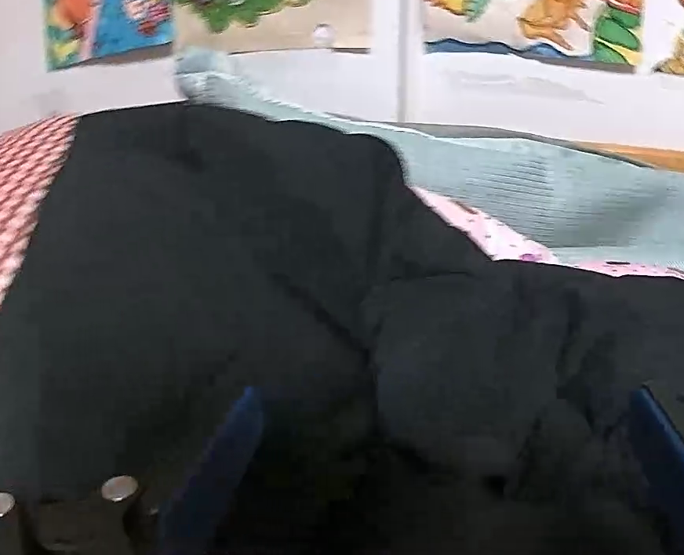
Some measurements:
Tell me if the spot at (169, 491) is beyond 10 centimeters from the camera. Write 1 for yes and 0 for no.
0
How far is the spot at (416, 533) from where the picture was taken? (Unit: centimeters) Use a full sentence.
The distance between the lens and the spot at (416, 533) is 11.3 centimeters.
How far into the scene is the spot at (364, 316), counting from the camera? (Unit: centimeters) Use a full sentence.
Relative to the camera, the spot at (364, 316) sits at a depth of 16.2 centimeters.
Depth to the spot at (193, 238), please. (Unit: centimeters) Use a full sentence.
The camera sees the spot at (193, 238) at a depth of 14.6 centimeters.
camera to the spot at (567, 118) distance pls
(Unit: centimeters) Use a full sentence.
The distance from the camera to the spot at (567, 118) is 50.8 centimeters.
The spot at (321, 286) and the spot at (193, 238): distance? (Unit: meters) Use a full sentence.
A straight line from the spot at (321, 286) to the spot at (193, 238) would be 0.044 meters long.
